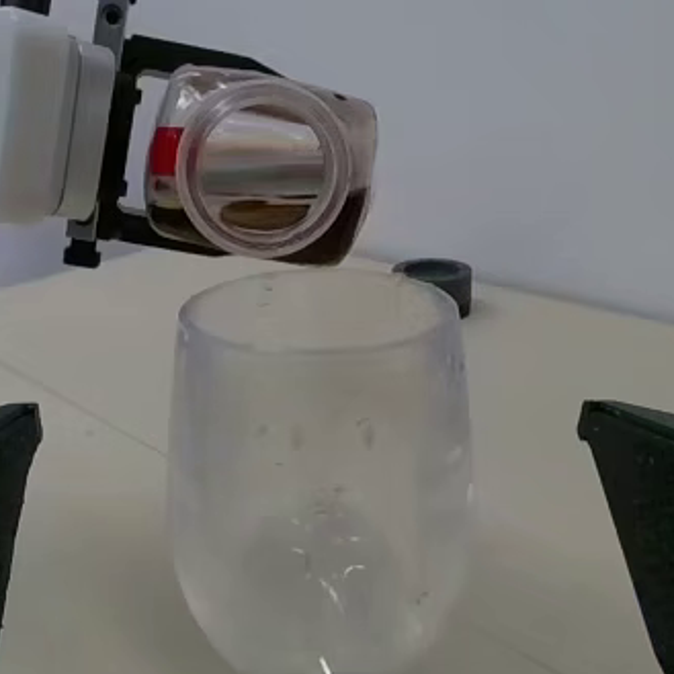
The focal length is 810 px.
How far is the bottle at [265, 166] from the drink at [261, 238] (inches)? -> Measured point to point, the bottle at [265, 166] and the drink at [261, 238] are 0.7 inches apart.
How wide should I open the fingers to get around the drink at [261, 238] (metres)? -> Width-wise, the drink at [261, 238] comes in at 0.053 metres.
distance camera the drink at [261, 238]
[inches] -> Along the camera's viewing axis, the drink at [261, 238] is 7.7 inches out.
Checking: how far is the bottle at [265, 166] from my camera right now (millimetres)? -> The z-distance from the camera to the bottle at [265, 166] is 187 millimetres.
